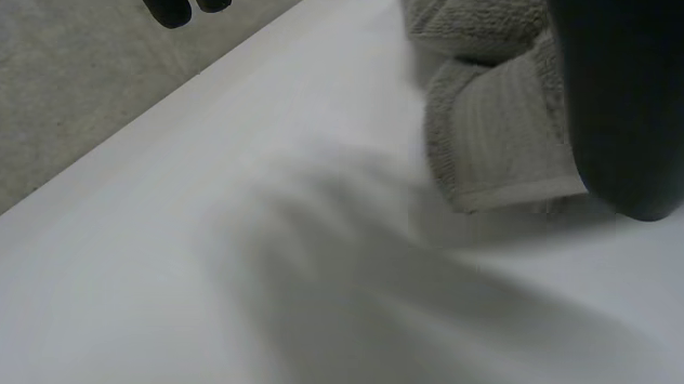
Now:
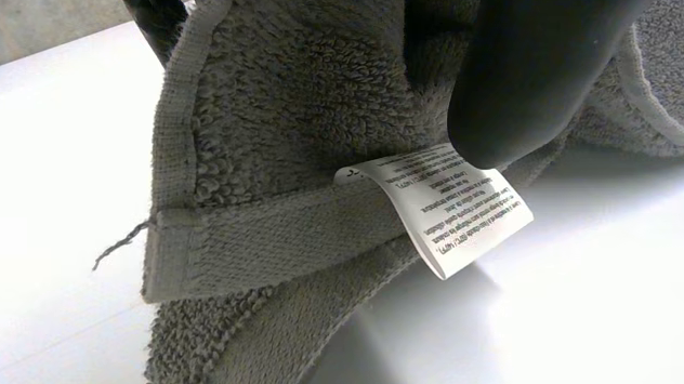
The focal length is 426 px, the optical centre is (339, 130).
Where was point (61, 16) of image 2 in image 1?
out of view
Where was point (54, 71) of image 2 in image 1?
out of view
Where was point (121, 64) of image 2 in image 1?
out of view
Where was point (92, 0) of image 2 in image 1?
out of view
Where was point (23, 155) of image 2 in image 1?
out of view
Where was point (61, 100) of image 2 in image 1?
out of view
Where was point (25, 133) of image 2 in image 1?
out of view
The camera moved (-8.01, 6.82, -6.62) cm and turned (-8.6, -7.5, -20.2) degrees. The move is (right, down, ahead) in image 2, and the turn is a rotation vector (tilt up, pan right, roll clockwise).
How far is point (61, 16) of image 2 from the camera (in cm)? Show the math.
Same point in image 1: out of view, so can't triangulate
Depth: about 58.2 cm
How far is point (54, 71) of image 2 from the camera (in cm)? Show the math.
Same point in image 1: out of view, so can't triangulate
Depth: about 51.7 cm
